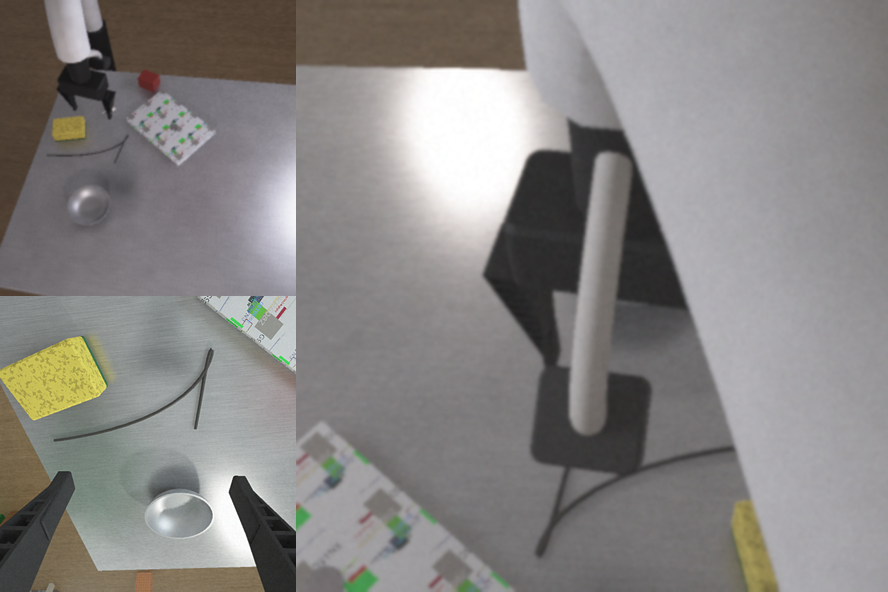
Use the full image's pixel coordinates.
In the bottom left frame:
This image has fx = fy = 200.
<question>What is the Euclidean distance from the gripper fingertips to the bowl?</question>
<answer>26.4 cm</answer>
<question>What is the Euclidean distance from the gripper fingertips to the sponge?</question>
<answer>15.7 cm</answer>
